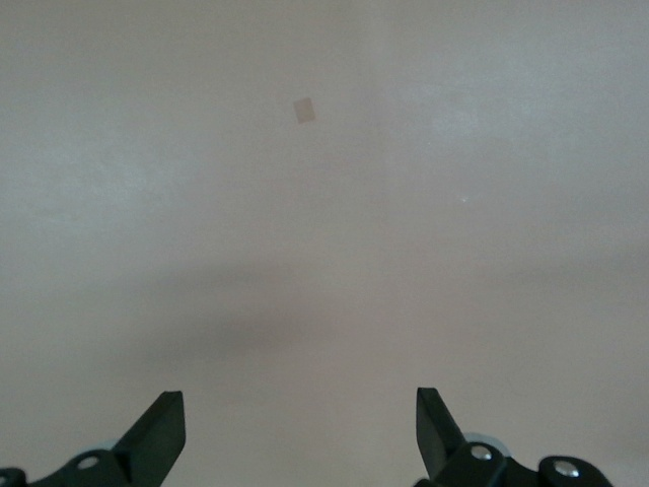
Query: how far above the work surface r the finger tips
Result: 382 mm.
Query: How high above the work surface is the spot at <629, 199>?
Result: 0 mm.
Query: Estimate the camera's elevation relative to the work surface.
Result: 530 mm.
